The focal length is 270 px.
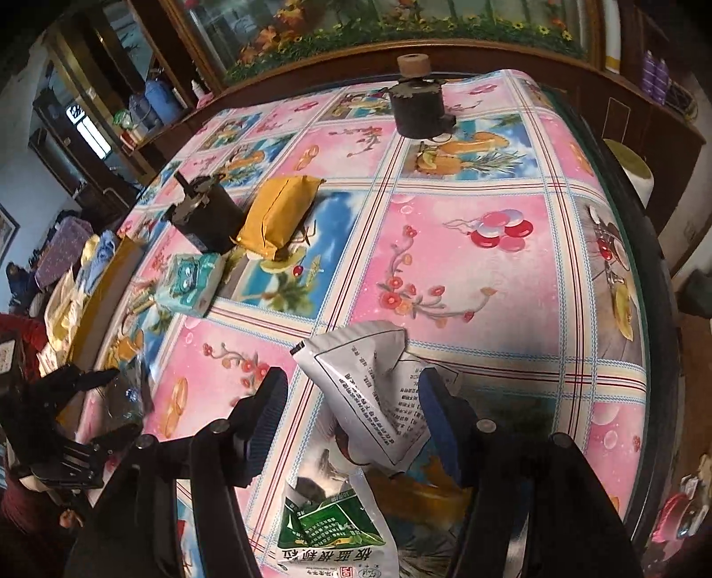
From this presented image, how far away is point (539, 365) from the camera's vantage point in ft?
0.378

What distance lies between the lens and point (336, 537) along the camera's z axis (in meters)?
0.089

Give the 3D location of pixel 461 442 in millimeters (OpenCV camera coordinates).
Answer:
(31, 44, 66)

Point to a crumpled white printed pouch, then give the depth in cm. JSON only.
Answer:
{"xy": [374, 392], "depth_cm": 11.5}

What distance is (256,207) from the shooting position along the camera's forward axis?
0.220m

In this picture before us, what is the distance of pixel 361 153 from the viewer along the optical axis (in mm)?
269

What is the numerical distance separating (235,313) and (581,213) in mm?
270

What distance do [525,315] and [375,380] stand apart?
3.61 inches

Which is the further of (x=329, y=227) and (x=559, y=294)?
(x=329, y=227)

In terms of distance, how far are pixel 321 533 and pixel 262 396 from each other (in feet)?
0.259

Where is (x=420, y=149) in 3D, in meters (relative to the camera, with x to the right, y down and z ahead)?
(0.065, -0.143, 0.250)

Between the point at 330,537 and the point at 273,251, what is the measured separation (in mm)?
190

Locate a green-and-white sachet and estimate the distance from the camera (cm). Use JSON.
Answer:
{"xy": [329, 534], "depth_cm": 9.0}

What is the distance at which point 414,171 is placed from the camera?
0.231m

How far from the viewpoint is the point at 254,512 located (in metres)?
0.116

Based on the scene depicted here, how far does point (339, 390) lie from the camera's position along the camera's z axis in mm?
117

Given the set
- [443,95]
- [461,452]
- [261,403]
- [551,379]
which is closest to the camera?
[461,452]

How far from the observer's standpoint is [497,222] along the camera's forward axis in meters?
0.172

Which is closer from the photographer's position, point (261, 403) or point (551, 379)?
point (261, 403)
